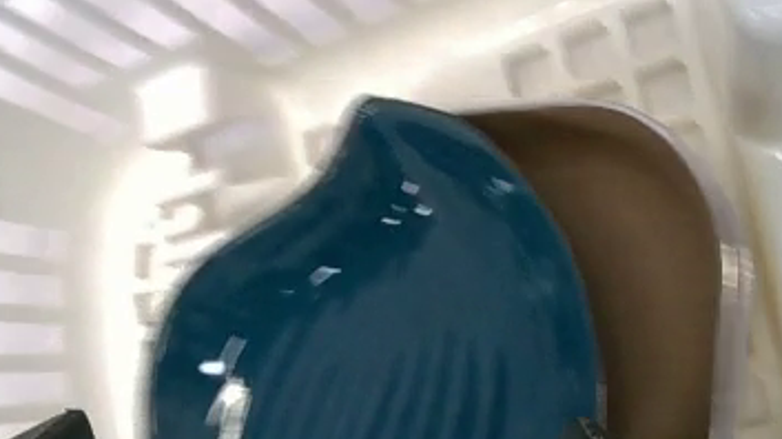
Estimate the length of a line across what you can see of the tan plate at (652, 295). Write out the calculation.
Actual size ≈ 8.9 cm
Edge pixels: (563, 108), (708, 426)
Apparent size = √((708 − 563)² + (426 − 108)²) = 349 px
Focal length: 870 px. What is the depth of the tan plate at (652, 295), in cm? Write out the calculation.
Distance = focal length × actual size / apparent size = 870 × 8.9 / 349 = 22.2 cm
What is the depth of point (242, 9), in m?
0.305
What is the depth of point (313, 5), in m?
0.307
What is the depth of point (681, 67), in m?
0.293
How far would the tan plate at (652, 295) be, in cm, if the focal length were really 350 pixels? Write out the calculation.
Distance = focal length × actual size / apparent size = 350 × 8.9 / 349 = 8.9 cm
